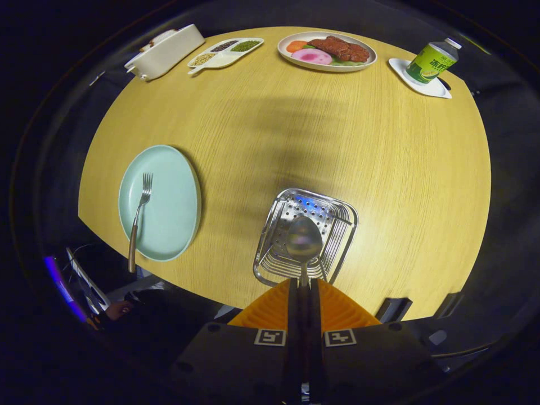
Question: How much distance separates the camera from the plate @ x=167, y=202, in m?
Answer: Roughly 0.29 m.

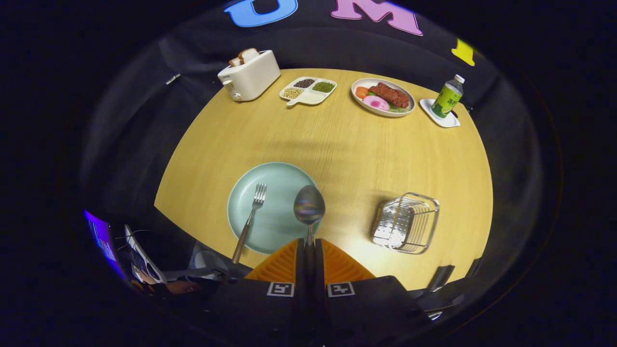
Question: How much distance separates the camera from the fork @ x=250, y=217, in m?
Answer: Roughly 0.31 m.

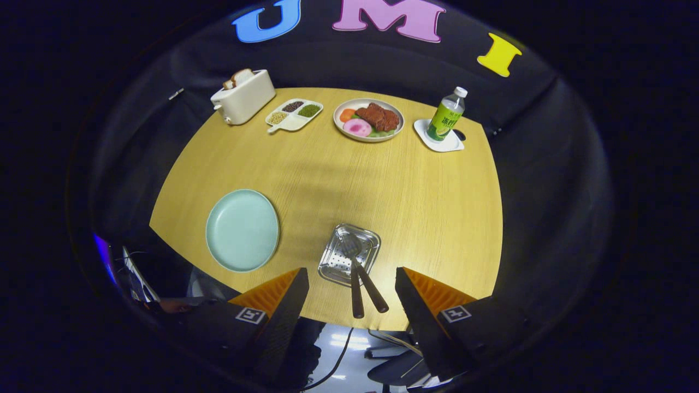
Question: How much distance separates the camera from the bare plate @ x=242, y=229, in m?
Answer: Roughly 0.34 m.

